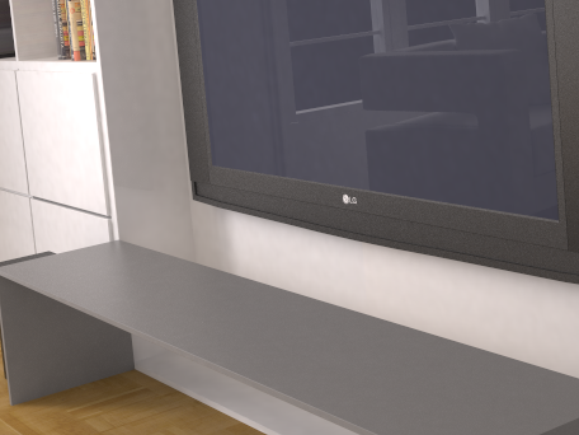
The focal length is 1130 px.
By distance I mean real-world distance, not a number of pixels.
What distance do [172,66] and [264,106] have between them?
0.62 metres

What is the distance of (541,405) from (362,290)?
1.10 meters

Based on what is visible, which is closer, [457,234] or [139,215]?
[457,234]

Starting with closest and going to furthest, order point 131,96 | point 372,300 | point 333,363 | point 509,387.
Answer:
point 509,387 < point 333,363 < point 372,300 < point 131,96

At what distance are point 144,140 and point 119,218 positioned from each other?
0.27m

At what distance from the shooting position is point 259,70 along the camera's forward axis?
10.5ft

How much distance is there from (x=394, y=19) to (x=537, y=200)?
0.57 metres

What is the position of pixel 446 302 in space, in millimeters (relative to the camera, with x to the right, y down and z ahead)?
(390, 208, 2894)

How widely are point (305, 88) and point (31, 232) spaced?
1634mm

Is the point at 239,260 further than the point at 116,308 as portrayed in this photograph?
Yes

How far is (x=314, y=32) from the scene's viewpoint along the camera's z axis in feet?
9.75

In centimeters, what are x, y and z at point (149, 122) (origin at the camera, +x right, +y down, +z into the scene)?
(-46, -31, 370)

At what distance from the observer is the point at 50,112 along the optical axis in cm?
392

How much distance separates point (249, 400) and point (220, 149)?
750mm

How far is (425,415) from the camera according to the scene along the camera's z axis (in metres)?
2.09

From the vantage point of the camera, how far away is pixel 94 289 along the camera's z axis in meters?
3.10

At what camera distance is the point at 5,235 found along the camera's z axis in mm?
4482

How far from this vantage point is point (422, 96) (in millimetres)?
2689

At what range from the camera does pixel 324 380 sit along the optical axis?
7.53 feet

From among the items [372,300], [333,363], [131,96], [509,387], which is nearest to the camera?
[509,387]

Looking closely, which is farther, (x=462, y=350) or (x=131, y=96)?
(x=131, y=96)

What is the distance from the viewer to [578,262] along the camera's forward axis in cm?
244

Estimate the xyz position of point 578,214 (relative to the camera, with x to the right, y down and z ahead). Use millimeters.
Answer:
(594, -10, 2388)
